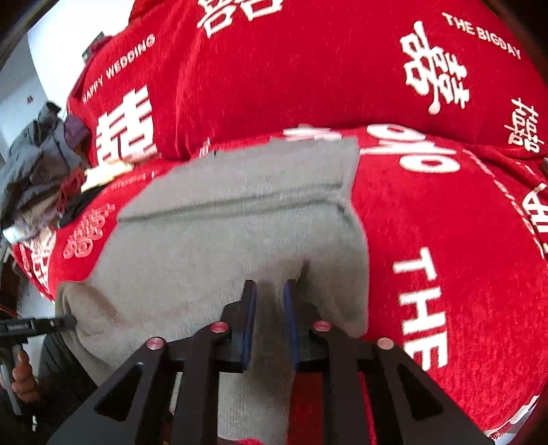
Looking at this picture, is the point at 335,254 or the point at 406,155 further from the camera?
the point at 406,155

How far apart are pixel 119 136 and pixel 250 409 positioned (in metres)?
0.796

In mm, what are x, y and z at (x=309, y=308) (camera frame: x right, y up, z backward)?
(18, -34, -92)

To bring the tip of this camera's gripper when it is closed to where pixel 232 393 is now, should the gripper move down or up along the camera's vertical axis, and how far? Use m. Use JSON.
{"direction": "down", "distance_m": 0.073}

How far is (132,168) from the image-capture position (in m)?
0.608

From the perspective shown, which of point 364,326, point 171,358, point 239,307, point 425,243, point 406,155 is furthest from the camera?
point 406,155

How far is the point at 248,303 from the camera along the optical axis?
97mm

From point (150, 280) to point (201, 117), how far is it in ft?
1.326

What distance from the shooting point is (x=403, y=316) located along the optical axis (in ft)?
0.416

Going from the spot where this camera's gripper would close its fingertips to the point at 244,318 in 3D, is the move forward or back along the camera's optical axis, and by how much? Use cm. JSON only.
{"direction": "back", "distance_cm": 4.4}

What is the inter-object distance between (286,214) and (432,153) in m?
0.289

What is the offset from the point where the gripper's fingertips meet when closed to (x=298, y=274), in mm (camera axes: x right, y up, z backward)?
(22, 4, -37)

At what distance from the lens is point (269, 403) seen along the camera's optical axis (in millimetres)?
106

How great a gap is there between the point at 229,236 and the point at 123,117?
0.647 metres

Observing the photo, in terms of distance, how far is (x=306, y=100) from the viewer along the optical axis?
361mm

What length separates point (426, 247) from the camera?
0.155 metres

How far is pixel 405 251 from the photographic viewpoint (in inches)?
6.34

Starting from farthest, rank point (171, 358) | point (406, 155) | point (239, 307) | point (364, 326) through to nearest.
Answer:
point (406, 155)
point (364, 326)
point (239, 307)
point (171, 358)

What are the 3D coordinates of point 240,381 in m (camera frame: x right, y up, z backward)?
(-0.019, -0.101, -0.117)

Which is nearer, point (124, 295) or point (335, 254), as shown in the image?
point (335, 254)

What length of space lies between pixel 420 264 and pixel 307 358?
0.144m

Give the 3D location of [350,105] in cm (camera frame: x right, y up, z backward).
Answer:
(16.2, 25.6, -34.3)

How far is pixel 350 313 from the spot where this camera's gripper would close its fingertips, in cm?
6.2

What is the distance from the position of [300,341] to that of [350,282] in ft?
0.304

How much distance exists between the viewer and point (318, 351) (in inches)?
2.65

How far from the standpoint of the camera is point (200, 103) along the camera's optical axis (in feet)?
1.353
